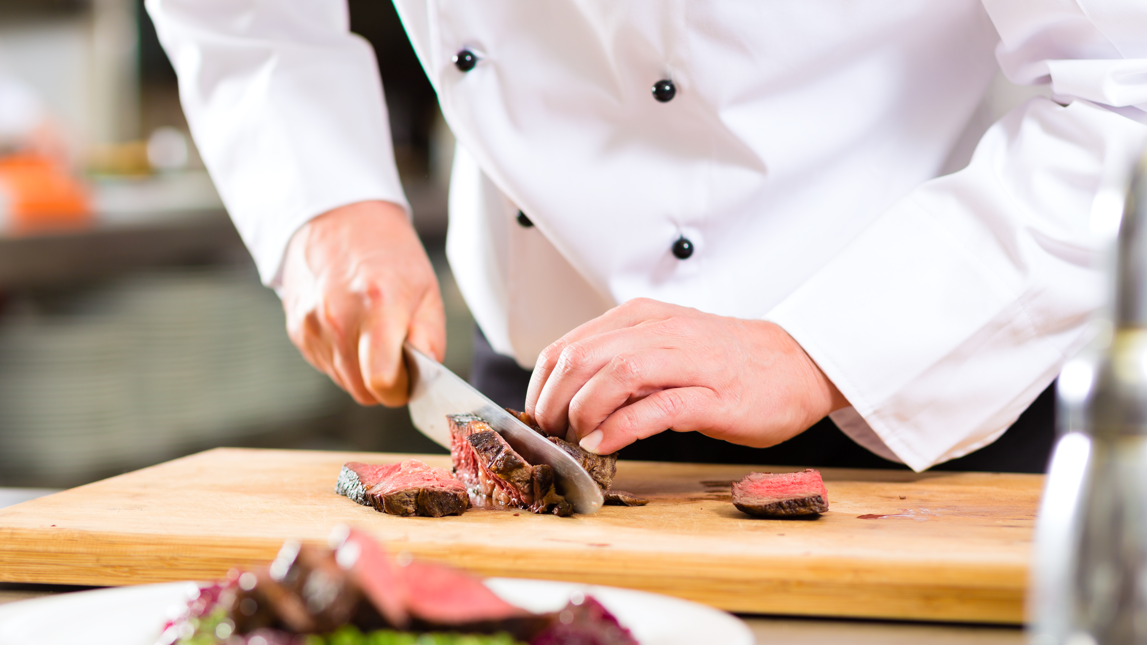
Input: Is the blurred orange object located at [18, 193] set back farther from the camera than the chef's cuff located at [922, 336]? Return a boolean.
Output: True
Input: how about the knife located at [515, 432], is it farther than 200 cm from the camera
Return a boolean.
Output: False
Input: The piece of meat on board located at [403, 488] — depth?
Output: 127 cm
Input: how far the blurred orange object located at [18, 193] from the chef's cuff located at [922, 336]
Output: 184 cm
